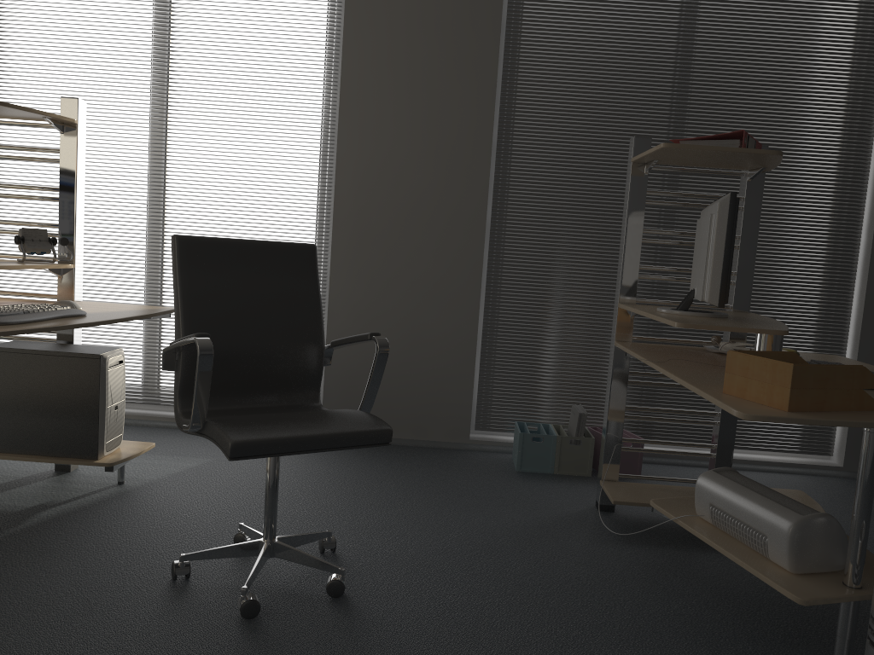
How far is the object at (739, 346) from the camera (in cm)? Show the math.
Opposite edges: (720, 349), (753, 346)
Physical size ≈ 13.6 cm
Apparent size = √((753 − 720)² + (349 − 346)²) = 33 px
Focal length ≈ 760 px
Depth = focal length × physical size / apparent size = 760 × 13.6 / 33 = 313.2 cm
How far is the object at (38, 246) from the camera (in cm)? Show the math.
Opposite edges: (14, 241), (57, 241)
Physical size ≈ 17.5 cm
Apparent size = 57 − 14 = 43 px
Depth = focal length × physical size / apparent size = 760 × 17.5 / 43 = 309.3 cm
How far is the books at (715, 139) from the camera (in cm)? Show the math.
Opposite edges: (670, 139), (762, 146)
Physical size ≈ 34.3 cm
Apparent size = √((762 − 670)² + (146 − 139)²) = 92 px
Depth = focal length × physical size / apparent size = 760 × 34.3 / 92 = 283.3 cm
